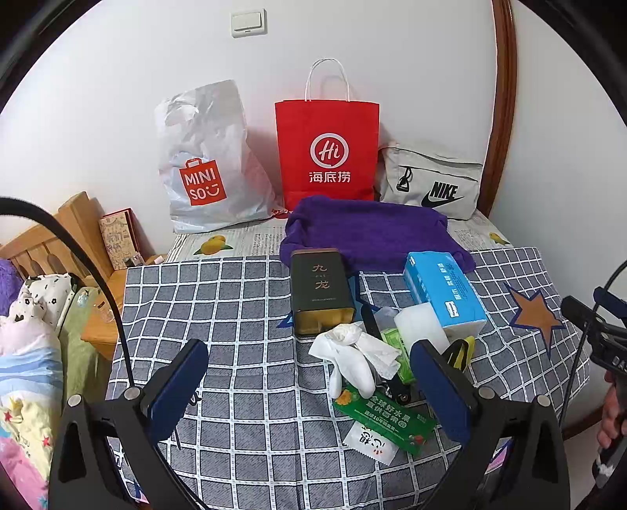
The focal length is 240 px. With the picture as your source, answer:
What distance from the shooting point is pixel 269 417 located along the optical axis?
24.5cm

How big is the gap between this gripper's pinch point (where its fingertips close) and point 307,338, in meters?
0.210

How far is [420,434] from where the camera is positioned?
214mm

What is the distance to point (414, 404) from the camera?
0.817 feet

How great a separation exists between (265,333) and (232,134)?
363mm

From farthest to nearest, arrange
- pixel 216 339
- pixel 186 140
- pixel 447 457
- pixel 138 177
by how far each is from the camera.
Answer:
pixel 138 177
pixel 186 140
pixel 216 339
pixel 447 457

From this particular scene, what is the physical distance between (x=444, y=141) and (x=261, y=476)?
0.907 meters

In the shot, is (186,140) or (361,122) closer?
(186,140)

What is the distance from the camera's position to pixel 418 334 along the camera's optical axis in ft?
0.872

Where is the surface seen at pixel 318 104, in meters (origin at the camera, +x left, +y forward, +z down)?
(-0.019, 0.416, -0.351)

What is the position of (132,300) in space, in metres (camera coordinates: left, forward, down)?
(0.340, 0.370, 0.054)

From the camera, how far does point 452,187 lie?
52.6 centimetres

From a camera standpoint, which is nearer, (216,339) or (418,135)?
(216,339)

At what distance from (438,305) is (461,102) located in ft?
2.259

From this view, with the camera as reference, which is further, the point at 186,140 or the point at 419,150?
the point at 419,150

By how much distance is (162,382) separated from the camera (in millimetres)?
69

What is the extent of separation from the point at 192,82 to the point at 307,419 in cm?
76.1

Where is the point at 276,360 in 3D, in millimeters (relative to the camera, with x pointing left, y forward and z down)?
(42, 296, 113)

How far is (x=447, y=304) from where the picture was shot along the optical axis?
29.3cm

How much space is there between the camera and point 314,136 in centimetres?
46.4

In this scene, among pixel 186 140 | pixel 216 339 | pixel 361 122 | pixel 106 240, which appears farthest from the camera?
pixel 106 240

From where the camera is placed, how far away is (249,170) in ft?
1.501

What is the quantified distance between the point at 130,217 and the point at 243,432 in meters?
0.799

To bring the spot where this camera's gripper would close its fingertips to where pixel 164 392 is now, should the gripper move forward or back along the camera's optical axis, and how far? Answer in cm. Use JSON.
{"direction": "back", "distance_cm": 6.5}

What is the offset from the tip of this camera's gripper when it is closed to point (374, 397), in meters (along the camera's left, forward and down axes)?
(-0.078, 0.125, 0.116)

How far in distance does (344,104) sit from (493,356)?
0.549m

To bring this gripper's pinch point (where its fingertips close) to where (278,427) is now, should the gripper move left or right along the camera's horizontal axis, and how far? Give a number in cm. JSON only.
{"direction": "left", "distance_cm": 3.5}
